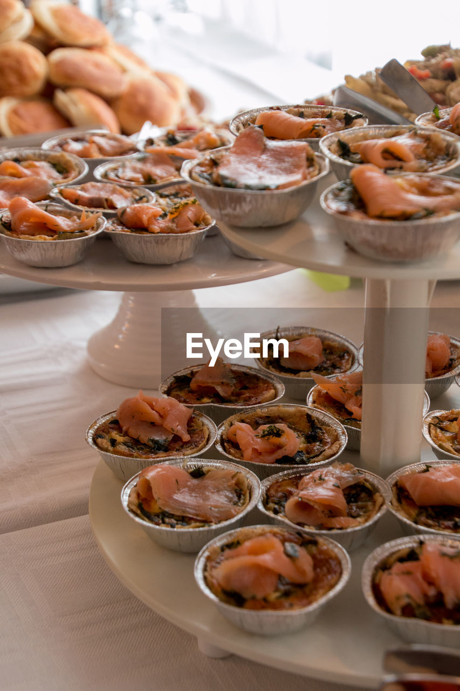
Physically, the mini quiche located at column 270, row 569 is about 7 centimeters in length.
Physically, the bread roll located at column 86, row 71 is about 9 centimeters in length.
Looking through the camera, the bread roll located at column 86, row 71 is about 123 centimeters away.
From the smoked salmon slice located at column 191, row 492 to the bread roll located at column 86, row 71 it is 73 centimeters.
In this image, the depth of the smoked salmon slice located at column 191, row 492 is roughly 63 centimeters.
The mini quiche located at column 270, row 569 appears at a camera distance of 56 centimeters.
